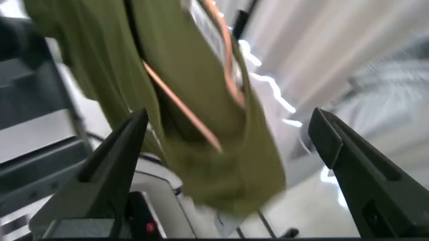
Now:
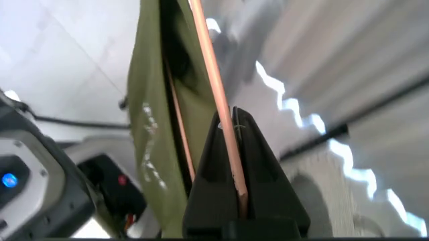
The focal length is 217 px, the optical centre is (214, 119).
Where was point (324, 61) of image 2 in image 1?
[390, 148]
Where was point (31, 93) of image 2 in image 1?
[89, 108]
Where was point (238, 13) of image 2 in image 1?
[301, 77]
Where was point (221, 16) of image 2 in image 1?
[281, 74]
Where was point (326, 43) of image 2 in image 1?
[397, 131]
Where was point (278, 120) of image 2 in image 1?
[321, 196]
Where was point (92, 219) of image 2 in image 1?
out of view
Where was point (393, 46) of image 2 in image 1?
out of view
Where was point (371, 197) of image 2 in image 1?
out of view
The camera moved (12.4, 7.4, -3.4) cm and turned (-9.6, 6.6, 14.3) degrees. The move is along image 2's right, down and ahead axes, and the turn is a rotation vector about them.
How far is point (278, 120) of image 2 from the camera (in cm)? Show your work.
In image 1: (321, 196)
Lens distortion: small
Without the rotation = (321, 196) rotated by (9.6, -6.6, -14.3) degrees = (299, 132)
Parallax in x = 299 − 278 = 21 px
Pixels from centre = 299 − 214 = 85 px
Depth = (focal length × move right − pixels from centre × move ahead) ÷ parallax = (217 × 12.4 − 85 × (-3.4)) ÷ 21 = (2690.8 − (-289)) ÷ 21 = 2979.8 ÷ 21 = 141.9 cm
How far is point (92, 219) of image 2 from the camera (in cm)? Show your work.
In image 1: out of view, so can't triangulate
Estimated depth ≈ 29.8 cm
